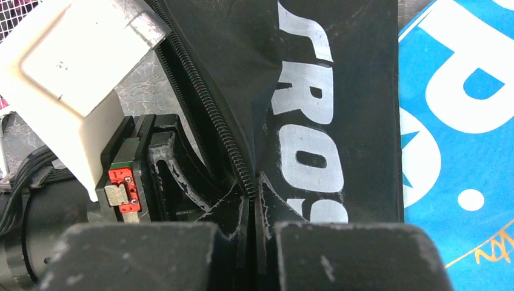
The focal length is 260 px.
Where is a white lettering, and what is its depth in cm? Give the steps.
Location: (305, 76)
Opposite edges: (301, 110), (310, 64)
Span in the image = sqrt((310 - 301)**2 + (110 - 64)**2) = 47 px
True span ~ 4.2 cm
Distance from the camera = focal length * true span / span in the image = 260 * 4.2 / 47 = 23.2 cm
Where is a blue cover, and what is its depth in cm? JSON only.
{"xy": [457, 39], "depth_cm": 20.8}
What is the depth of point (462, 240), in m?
0.210
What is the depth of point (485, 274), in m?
0.206
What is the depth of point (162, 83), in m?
0.300
